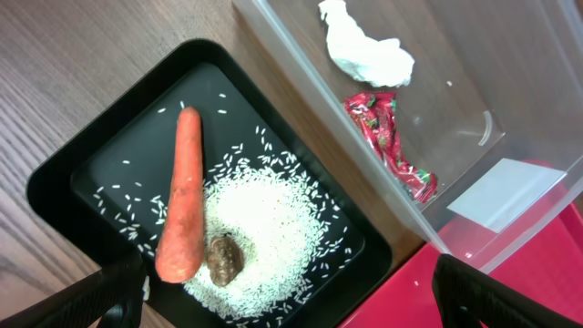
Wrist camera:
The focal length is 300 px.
pixel of the crumpled tissue: column 364, row 50
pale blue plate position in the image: Not in view
small brown food scrap visible: Yes
red wrapper (x, y): column 387, row 141
black tray position in the image: column 55, row 182
